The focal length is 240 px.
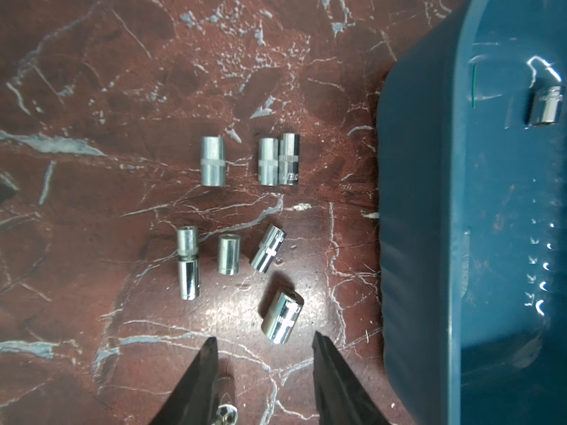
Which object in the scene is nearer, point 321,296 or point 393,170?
point 393,170

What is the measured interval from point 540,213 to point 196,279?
246 millimetres

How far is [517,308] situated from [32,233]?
325 millimetres

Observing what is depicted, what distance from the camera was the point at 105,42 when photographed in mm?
110

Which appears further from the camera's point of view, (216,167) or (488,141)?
(488,141)

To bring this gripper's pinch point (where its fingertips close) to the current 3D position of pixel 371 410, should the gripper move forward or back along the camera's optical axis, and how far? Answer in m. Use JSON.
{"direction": "back", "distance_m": 0.033}

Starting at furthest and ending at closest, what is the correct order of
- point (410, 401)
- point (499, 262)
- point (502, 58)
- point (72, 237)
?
point (499, 262), point (502, 58), point (410, 401), point (72, 237)

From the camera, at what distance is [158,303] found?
132 millimetres

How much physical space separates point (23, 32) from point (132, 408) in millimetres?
193

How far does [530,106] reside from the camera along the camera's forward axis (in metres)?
0.173

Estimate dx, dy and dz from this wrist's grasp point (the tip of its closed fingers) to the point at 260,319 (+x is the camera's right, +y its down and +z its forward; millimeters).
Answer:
(-8, 13, 54)

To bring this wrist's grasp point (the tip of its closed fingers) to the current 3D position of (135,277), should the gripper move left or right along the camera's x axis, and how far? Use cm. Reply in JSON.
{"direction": "left", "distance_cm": 7.6}

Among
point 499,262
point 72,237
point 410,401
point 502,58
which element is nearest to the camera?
point 72,237

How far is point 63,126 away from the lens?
11.0 centimetres

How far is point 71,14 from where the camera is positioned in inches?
4.14

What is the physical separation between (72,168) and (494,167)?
25.8 cm

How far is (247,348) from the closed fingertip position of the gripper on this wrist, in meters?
0.065

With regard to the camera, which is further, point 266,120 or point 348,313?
point 348,313

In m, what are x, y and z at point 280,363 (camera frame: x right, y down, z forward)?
(-0.002, 0.093, 0.157)

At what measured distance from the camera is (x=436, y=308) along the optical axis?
105 millimetres

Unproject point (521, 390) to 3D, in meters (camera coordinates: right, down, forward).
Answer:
(0.173, 0.123, 0.188)

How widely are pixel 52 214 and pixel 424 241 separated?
180mm

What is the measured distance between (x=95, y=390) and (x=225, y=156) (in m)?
0.146

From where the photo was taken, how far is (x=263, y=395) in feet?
0.515

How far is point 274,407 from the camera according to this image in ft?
0.526

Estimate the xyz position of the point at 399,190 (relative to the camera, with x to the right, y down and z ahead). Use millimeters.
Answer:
(59, -11, 127)

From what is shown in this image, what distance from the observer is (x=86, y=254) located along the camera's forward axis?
12.0 cm
